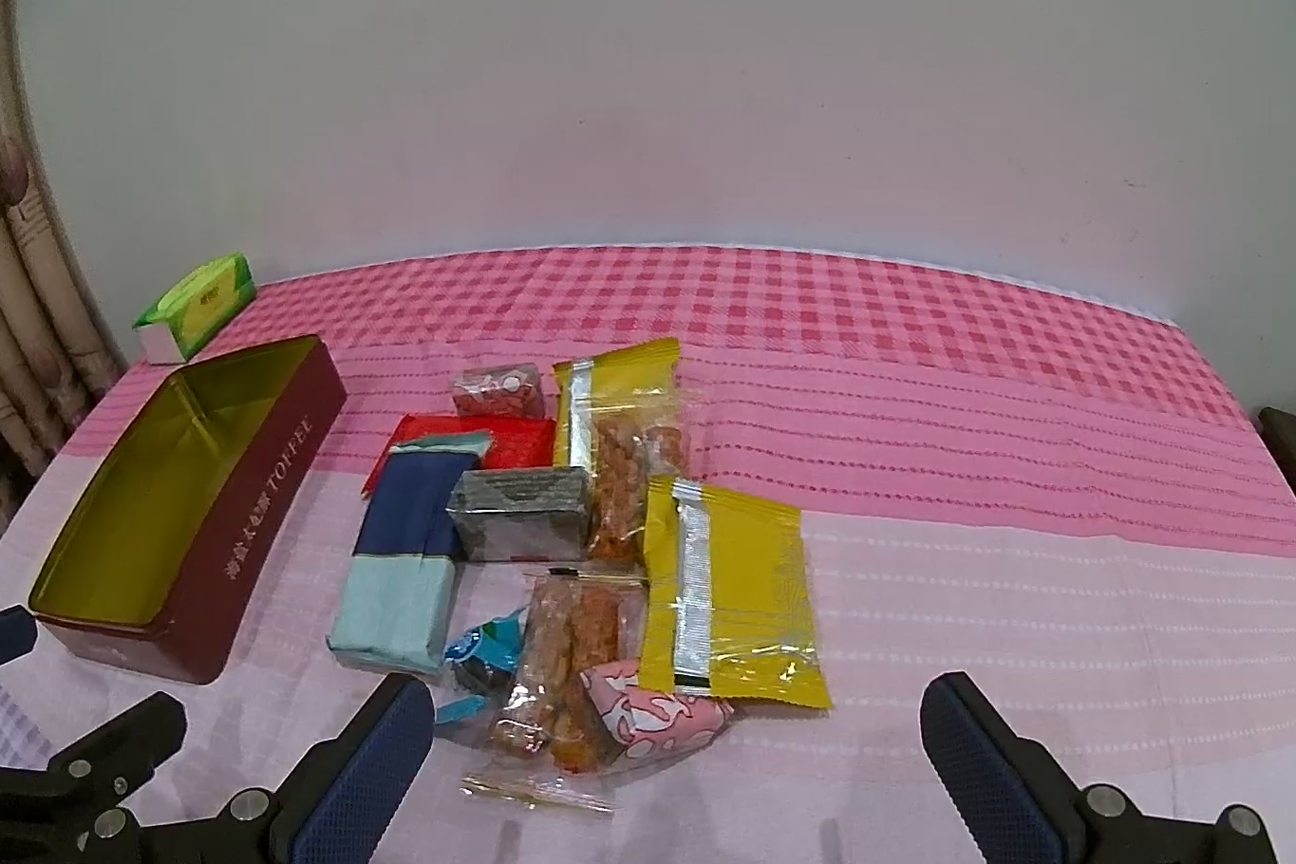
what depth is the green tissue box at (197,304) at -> Approx. 430mm.
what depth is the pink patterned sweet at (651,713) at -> Approx. 172mm.
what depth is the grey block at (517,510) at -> Approx. 233mm.
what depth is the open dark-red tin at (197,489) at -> Approx. 303mm.
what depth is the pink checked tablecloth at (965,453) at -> Approx. 292mm.
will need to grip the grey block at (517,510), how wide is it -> Approx. 40mm.
